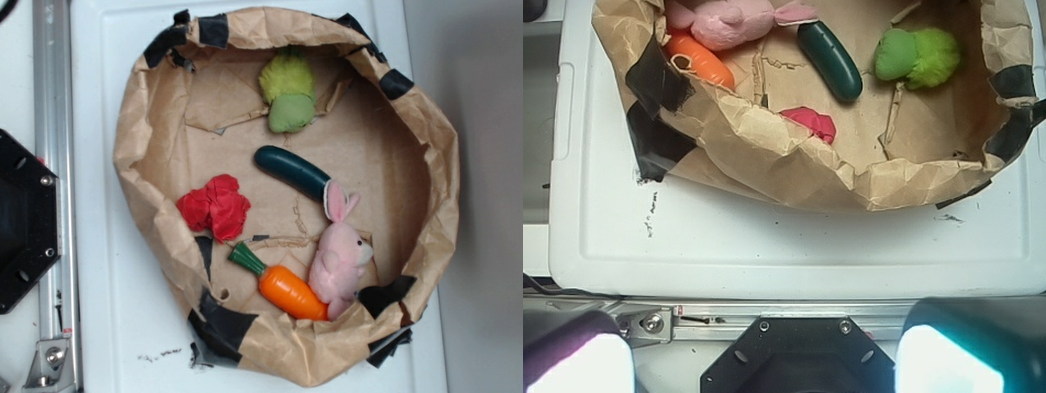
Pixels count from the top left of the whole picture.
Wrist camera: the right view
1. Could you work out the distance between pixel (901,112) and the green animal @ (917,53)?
About 5 cm
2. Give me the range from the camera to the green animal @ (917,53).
About 28 cm
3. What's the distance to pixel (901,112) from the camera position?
About 29 cm
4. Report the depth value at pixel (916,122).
About 29 cm
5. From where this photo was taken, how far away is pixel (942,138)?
About 29 cm
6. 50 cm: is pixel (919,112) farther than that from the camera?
No
